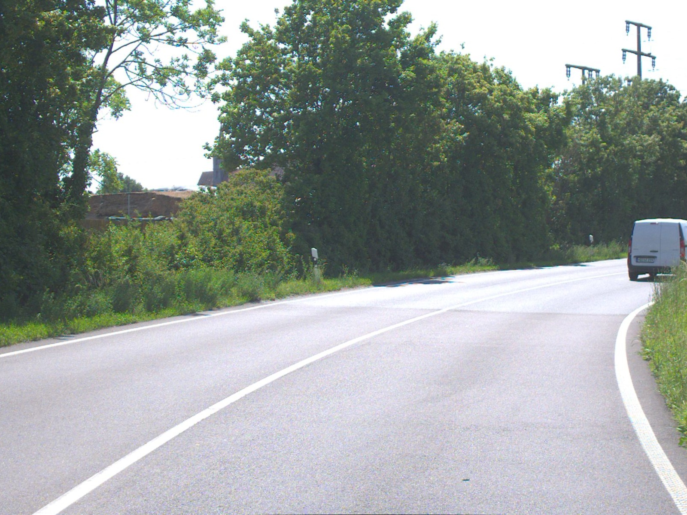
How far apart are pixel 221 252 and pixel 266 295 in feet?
14.0

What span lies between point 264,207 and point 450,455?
87.8 ft

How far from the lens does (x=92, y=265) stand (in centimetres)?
2703

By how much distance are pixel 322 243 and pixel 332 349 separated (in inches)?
828

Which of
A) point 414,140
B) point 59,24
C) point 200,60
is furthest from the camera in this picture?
point 414,140

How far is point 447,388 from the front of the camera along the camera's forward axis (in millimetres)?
14349

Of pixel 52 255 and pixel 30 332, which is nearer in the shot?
pixel 30 332

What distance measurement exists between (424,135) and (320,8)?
509 centimetres

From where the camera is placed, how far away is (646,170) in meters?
69.0

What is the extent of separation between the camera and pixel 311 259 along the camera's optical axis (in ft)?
125

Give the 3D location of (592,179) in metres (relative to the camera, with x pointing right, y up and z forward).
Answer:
(10.94, 3.40, 64.50)

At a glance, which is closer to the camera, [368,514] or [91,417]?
[368,514]

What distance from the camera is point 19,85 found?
77.1 feet

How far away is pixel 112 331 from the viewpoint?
2074 centimetres

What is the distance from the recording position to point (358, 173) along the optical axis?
43.2 m

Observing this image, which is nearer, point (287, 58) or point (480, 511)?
point (480, 511)

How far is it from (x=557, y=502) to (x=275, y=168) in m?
33.5

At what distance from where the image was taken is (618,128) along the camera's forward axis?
66817 mm

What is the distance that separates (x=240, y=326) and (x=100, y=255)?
20.6 feet

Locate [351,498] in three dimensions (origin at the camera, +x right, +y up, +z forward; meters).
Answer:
(0.05, -1.38, 8.52)

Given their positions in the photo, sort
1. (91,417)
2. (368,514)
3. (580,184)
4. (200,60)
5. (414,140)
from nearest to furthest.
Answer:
(368,514) → (91,417) → (200,60) → (414,140) → (580,184)

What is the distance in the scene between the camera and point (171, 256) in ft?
101

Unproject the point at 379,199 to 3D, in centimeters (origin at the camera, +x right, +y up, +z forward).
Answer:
(109, 173, 4441)
